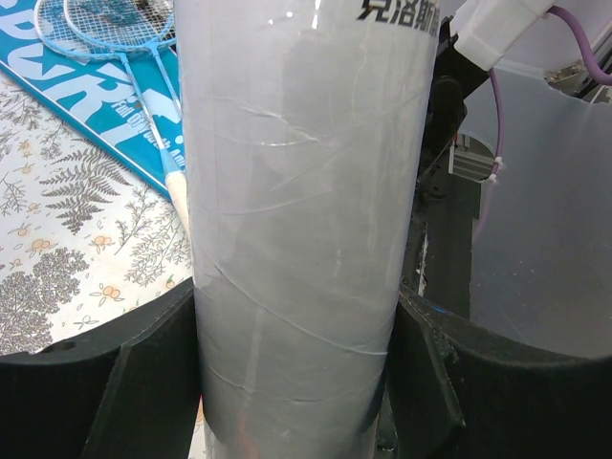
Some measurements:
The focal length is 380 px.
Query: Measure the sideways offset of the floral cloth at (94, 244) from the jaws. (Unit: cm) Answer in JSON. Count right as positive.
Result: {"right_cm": -21.2}
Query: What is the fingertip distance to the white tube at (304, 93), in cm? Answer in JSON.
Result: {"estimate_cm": 9.1}
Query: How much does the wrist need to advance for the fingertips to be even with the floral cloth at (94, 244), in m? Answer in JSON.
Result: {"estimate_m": 0.156}
